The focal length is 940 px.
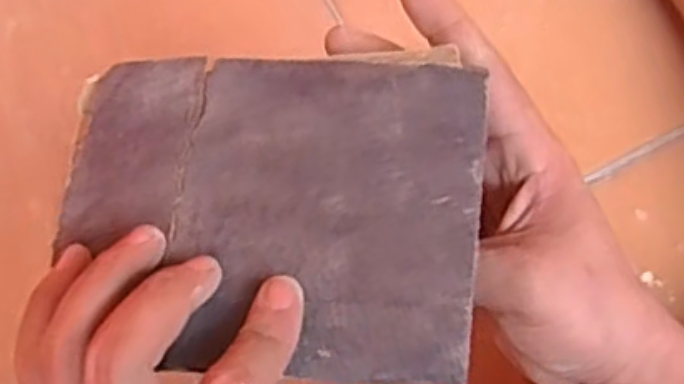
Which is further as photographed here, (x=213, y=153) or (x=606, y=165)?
(x=606, y=165)

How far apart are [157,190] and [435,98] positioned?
98mm

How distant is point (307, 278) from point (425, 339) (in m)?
0.042

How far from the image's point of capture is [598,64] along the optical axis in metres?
0.627

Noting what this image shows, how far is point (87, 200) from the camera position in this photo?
32.1cm

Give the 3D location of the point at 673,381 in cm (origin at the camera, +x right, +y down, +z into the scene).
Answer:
(11.4, 6.5, 32.2)

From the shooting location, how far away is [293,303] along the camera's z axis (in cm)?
28.4

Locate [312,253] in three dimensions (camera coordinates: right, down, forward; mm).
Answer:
(-10, 20, 299)

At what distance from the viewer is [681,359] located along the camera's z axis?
323mm

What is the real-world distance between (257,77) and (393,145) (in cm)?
5.6

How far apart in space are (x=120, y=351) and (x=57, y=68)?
1.298ft

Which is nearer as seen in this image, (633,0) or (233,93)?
(233,93)

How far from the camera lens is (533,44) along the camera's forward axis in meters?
0.634

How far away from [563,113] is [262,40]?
205 millimetres

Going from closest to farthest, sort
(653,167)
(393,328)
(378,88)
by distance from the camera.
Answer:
(393,328) → (378,88) → (653,167)

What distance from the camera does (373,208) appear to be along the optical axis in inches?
11.93

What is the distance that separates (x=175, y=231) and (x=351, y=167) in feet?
0.201

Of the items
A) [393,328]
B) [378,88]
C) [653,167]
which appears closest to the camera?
[393,328]

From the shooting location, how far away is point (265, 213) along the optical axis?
30.5cm

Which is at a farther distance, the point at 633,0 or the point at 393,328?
the point at 633,0

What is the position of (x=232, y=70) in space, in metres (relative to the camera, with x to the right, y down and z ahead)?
(-0.038, -0.043, 0.331)

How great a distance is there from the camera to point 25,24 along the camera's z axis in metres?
0.619

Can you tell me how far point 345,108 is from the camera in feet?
1.045
